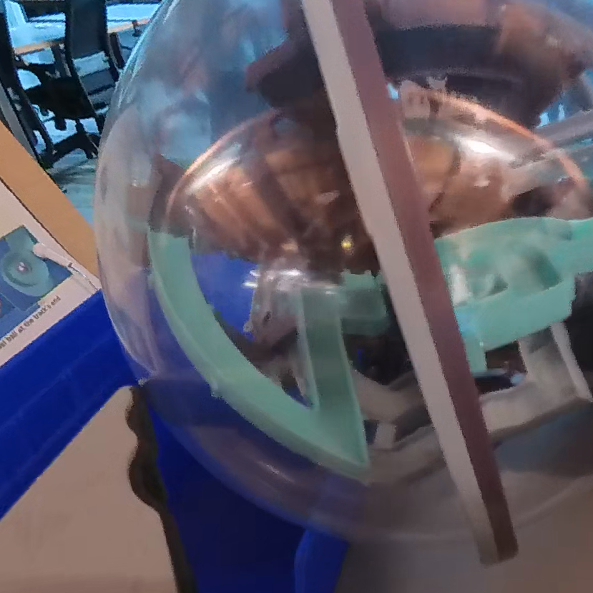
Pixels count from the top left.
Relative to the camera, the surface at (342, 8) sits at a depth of 4 in.
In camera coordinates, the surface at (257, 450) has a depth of 4 in.
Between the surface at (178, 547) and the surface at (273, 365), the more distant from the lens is the surface at (273, 365).
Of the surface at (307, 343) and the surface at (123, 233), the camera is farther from the surface at (123, 233).
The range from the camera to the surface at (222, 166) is 5 in.
